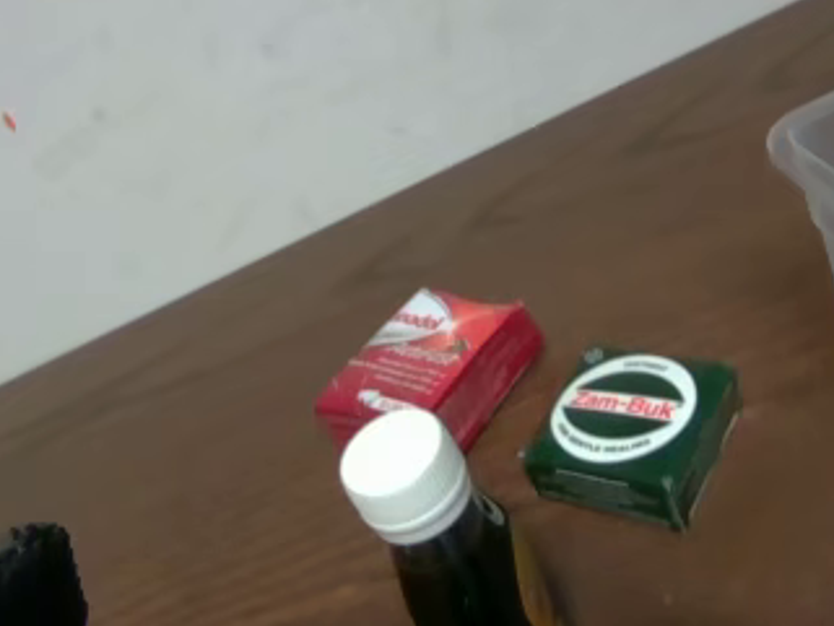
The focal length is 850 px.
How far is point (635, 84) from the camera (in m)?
0.628
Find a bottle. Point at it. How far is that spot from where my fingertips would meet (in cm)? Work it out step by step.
Where the fingertips would meet: at (449, 562), depth ≈ 9.5 cm
Bottle: at (484, 609), depth ≈ 22.1 cm
Ahead = object depth − fingertip depth = 22.1 − 9.5 = 12.6 cm
Right of the fingertips ≈ 0.8 cm
Down from the fingertips ≈ 5.7 cm
Straight-line distance = √(ahead² + right² + down²) = √(12.6² + 0.8² + 5.7²) = 13.9 cm
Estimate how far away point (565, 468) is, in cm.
31.3
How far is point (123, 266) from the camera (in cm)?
64.0
